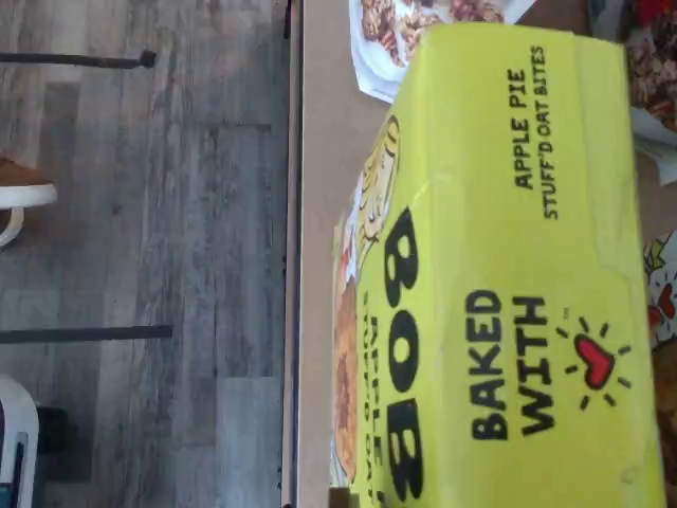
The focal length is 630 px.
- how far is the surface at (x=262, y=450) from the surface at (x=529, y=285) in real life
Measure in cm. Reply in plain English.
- I get 84.6 centimeters.
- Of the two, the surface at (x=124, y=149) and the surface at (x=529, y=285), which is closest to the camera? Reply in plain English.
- Closer: the surface at (x=529, y=285)
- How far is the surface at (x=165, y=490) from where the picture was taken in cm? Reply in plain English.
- 88.8 centimeters, roughly.
